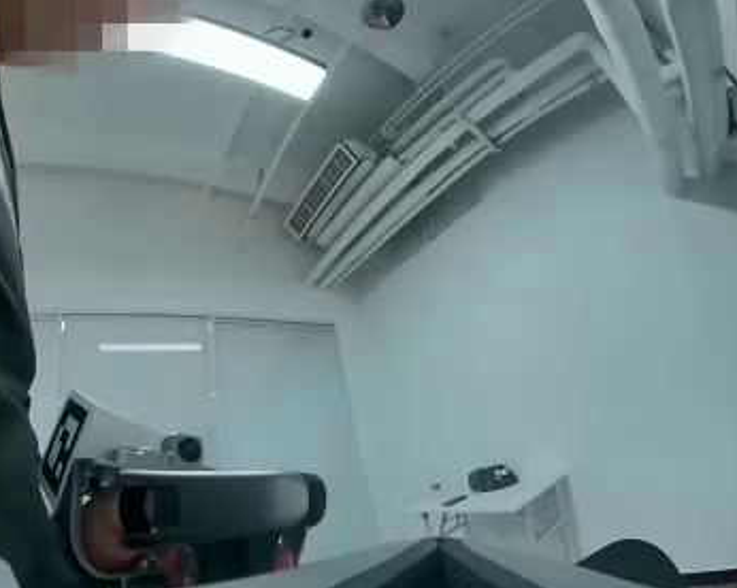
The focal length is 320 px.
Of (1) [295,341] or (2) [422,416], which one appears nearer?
(2) [422,416]

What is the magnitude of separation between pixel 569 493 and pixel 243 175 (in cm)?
332.7

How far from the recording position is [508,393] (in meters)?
1.846

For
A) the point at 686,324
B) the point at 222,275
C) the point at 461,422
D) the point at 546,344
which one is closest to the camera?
the point at 686,324

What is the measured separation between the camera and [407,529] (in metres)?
2.230

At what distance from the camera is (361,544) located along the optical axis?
215.5 cm

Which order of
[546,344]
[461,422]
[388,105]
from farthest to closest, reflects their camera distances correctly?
1. [388,105]
2. [461,422]
3. [546,344]

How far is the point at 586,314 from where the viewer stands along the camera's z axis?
5.043ft

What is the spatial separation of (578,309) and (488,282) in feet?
2.233

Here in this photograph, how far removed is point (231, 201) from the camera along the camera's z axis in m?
3.233

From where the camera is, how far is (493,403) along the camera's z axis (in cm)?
192.7

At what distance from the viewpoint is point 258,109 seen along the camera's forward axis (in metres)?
2.339

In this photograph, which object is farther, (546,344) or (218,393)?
(218,393)

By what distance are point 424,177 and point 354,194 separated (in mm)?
526

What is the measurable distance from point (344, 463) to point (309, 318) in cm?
134.8

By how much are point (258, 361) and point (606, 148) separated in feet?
9.459

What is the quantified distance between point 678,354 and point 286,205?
139.93 inches

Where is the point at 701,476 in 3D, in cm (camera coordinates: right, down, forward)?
(154.6, 76.2, 82.3)

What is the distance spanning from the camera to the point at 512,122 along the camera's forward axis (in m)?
1.767

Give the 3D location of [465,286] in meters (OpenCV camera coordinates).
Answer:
(0.698, -0.072, 2.319)

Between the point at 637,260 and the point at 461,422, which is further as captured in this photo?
the point at 461,422

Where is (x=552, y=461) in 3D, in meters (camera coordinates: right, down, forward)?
(1.067, 0.950, 1.491)

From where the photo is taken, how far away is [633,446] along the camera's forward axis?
3.760 ft
